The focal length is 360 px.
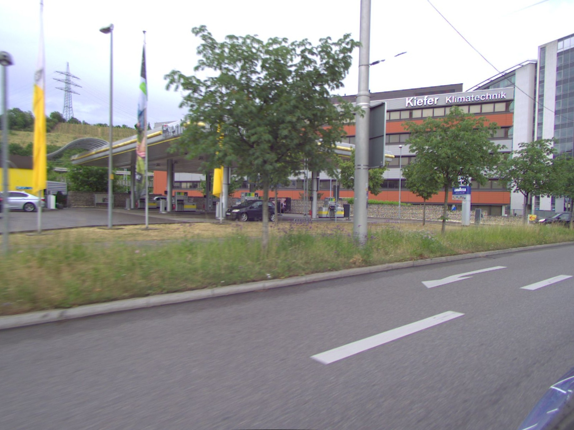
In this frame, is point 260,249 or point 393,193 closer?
point 260,249

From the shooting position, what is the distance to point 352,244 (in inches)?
413

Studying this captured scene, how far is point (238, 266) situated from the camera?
7537mm

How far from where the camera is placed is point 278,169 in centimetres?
905

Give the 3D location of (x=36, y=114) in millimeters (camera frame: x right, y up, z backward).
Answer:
(-8537, 3314, -11857)

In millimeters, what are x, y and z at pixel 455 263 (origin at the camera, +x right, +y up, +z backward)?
(5156, -1442, -11099)

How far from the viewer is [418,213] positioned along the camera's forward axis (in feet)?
143

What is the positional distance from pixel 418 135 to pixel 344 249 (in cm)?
750

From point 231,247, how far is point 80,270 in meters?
3.14

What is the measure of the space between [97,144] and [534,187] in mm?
35653

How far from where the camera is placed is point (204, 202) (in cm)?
4961

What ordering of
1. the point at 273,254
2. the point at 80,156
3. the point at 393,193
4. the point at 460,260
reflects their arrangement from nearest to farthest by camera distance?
the point at 273,254 → the point at 460,260 → the point at 80,156 → the point at 393,193

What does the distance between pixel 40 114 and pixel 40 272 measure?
28.6 ft

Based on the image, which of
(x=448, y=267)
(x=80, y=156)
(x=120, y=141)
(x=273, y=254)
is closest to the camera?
(x=273, y=254)

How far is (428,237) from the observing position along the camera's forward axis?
12.6 meters

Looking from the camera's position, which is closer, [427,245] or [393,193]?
[427,245]

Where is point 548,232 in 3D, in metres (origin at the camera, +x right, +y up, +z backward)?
(16.59, -1.06, -23.17)

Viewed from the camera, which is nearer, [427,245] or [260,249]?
[260,249]

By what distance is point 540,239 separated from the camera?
18.8 meters

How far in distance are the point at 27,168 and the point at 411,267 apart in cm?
3057

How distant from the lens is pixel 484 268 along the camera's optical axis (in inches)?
403

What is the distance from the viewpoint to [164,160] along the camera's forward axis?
108 feet

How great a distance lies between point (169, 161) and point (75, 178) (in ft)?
57.2
